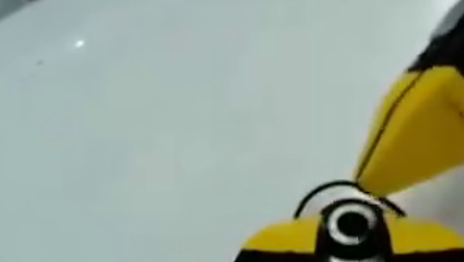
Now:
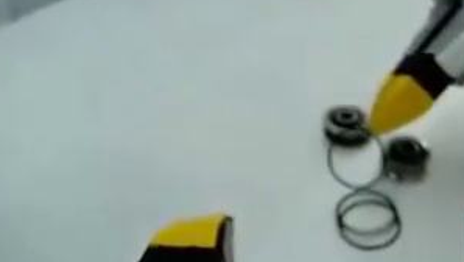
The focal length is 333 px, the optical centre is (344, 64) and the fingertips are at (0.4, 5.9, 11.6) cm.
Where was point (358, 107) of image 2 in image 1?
[362, 193]
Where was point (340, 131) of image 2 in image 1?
out of view
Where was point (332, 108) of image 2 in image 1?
[322, 206]
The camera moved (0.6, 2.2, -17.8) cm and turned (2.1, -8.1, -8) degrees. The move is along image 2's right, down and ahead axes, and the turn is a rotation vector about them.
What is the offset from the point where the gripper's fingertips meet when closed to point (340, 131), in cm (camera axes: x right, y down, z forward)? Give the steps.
Same point in image 1: out of view, so can't triangulate
Estimated depth ≈ 28.4 cm
Right of the camera = (x − centre x) × depth / focal length = (340 − 344) × 28.4 / 333 = -0.3 cm
Down from the camera = (y − centre y) × depth / focal length = (131 − 64) × 28.4 / 333 = 5.7 cm
Offset = (right, down, depth) − fingertips = (-0.3, 5.7, 28.4) − (0.4, 5.9, 11.6) = (-0.7, -0.2, 16.8) cm
Between the fingers? no
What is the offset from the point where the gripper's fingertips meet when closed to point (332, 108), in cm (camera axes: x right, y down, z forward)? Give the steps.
Same point in image 1: (322, 206)
Lens distortion: large, but it mostly cancels out here
With the camera's turn undone = (322, 206) rotated by (-2.1, 8.1, 8) degrees = (348, 219)
Disparity in y = 219 − 108 = 111 px
Pixels from centre = 219 − 64 = 155 px
Depth = (focal length × move down − pixels from centre × move ahead) / disparity = (333 × 2.2 − 155 × (-17.8)) / 111 = (732.6 − (-2759)) / 111 = 3491.6 / 111 = 31.5 cm
Right of the camera = (x − centre x) × depth / focal length = (332 − 344) × 31.5 / 333 = -1.1 cm
Down from the camera = (y − centre y) × depth / focal length = (108 − 64) × 31.5 / 333 = 4.2 cm
Offset = (right, down, depth) − fingertips = (-1.1, 4.2, 31.5) − (0.4, 5.9, 11.6) = (-1.5, -1.7, 19.9) cm
Between the fingers? no
